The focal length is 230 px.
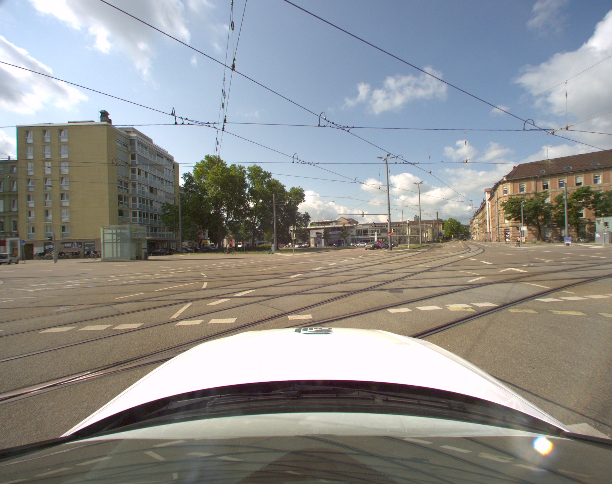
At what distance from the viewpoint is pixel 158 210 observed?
162 ft

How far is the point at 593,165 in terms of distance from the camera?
163 ft

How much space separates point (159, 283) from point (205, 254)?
103 ft

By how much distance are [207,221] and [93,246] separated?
21614mm

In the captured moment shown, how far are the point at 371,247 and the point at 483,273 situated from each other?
103 feet

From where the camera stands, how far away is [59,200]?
3976cm

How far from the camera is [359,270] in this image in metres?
12.0

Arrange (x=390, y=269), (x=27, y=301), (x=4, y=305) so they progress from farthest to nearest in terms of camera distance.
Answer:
(x=390, y=269) → (x=27, y=301) → (x=4, y=305)

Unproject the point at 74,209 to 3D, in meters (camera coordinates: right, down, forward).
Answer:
(-40.88, -5.35, 39.65)

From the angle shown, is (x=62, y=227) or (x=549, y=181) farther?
(x=549, y=181)

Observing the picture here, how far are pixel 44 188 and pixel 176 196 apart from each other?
22042 mm

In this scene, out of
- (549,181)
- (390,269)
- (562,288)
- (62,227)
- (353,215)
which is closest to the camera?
(562,288)

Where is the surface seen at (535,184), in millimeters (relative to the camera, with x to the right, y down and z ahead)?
(53644, -13100, 54617)

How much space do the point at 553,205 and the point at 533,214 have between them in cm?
345

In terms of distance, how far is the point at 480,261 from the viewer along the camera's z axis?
1444 centimetres

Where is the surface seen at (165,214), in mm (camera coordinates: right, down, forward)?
(-27629, -4997, 43802)

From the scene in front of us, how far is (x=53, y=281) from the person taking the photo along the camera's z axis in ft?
41.5

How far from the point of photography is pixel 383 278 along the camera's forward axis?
9.28 m

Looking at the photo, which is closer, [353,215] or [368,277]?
[368,277]

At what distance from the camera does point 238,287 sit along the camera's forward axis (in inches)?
332

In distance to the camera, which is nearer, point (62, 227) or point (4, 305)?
point (4, 305)

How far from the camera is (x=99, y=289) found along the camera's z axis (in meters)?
9.22

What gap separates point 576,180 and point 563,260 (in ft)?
199
